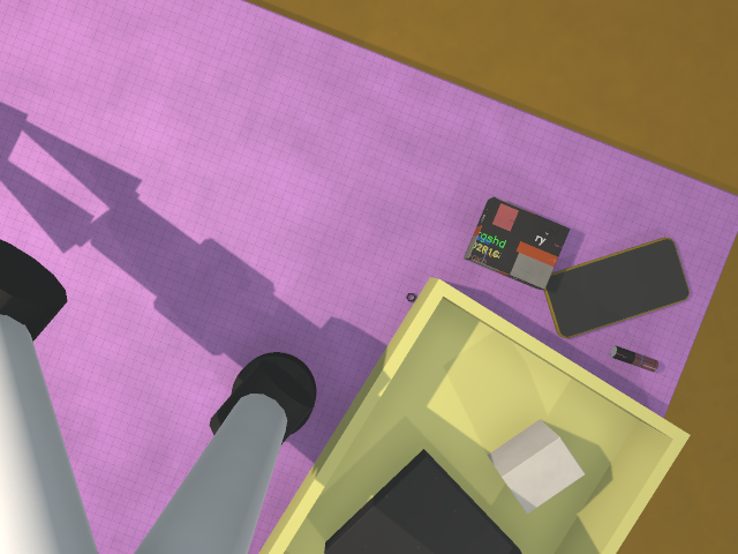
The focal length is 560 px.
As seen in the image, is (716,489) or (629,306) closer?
(629,306)

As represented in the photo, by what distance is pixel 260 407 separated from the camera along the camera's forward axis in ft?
1.550

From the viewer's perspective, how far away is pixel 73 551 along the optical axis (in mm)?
199

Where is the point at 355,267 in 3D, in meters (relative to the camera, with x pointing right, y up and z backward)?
(-0.015, 0.011, -0.635)

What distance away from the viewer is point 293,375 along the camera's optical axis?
602 mm

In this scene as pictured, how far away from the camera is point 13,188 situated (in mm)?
629

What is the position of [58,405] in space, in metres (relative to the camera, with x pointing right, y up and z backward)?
(-0.351, -0.145, -0.634)

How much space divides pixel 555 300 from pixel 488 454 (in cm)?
19.0

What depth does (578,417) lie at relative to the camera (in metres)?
0.639

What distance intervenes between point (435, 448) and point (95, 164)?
1.637 ft

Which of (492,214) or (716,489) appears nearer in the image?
(492,214)

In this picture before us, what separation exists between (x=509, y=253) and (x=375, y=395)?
20.9cm

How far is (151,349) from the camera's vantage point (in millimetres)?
634

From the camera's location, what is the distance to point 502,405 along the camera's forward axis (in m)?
0.637

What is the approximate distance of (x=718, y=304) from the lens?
1350 millimetres

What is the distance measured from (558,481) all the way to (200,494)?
401mm
